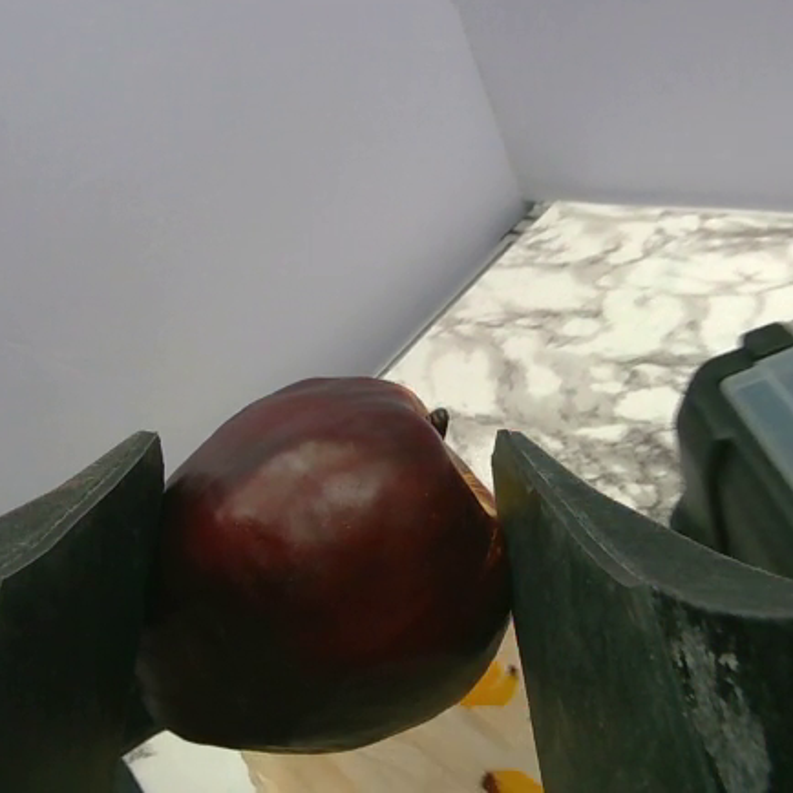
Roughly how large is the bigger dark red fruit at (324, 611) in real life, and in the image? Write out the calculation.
Actual size ≈ 6.5 cm
Opposite edges: (324, 379), (324, 751)
Size in the image = 751 - 379 = 372 px
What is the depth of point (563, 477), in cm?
11.4
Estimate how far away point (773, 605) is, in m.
0.061
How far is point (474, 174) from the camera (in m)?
0.843
